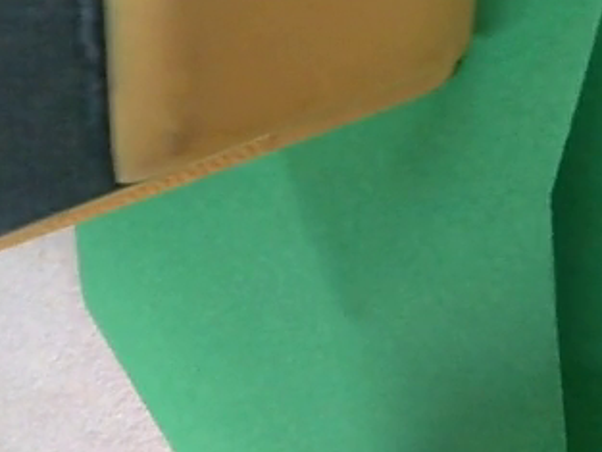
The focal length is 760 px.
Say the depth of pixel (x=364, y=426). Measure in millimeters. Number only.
94
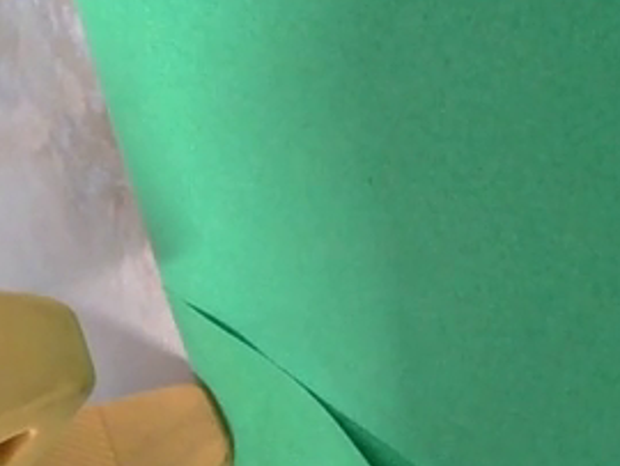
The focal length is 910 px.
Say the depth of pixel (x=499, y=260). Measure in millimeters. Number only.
87
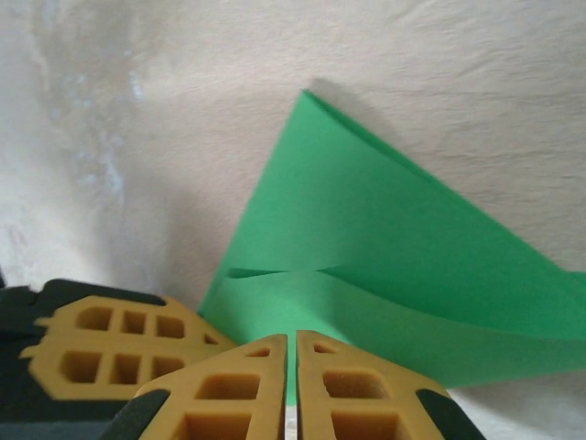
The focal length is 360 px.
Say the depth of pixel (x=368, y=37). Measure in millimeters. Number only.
78
